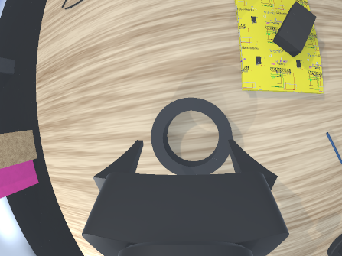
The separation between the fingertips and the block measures 21.0 cm.
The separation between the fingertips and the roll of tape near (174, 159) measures 6.0 cm.
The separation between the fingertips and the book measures 18.9 cm.
